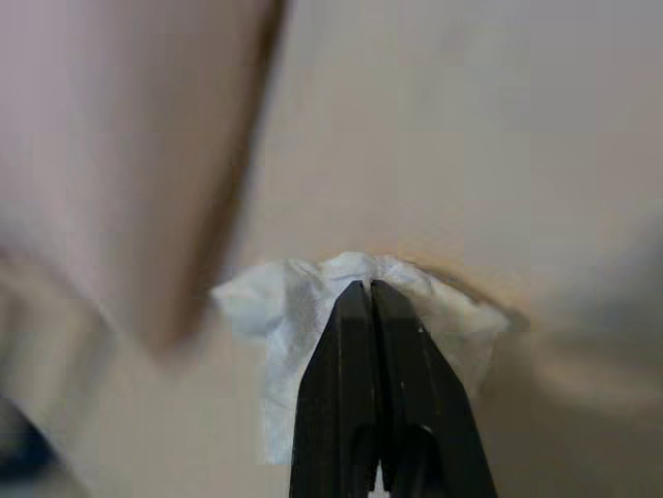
I'd like the distance from the camera to the crumpled tissue seen at (299, 311). In centimetres, please. Leave out the unit.
11.0
I'd like the distance from the camera to the surface at (566, 334). In centimetres, please. Leave out the unit.
9.5
I'd like the distance from the camera to the surface at (469, 333). In centimetres, please. Leave out the unit.
10.0
